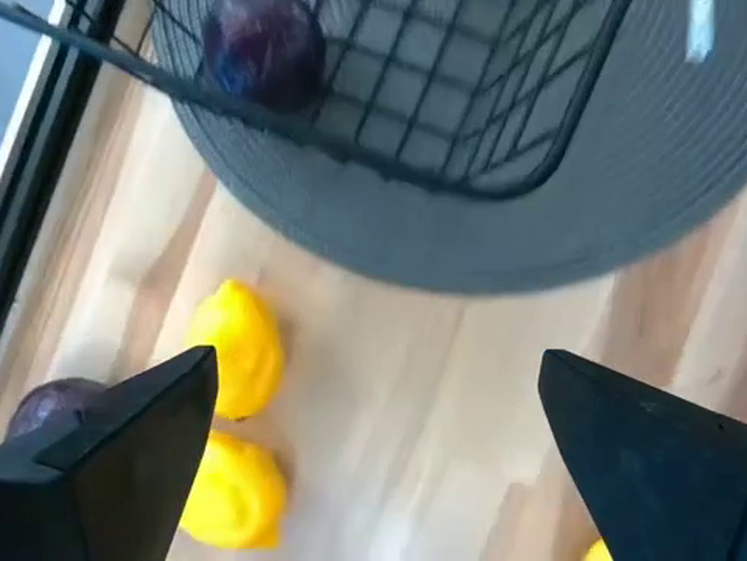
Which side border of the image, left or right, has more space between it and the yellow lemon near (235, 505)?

Right

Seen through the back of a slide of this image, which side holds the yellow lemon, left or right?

Right

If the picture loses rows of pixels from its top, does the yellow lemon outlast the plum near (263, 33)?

Yes

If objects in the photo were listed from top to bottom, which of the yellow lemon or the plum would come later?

The yellow lemon

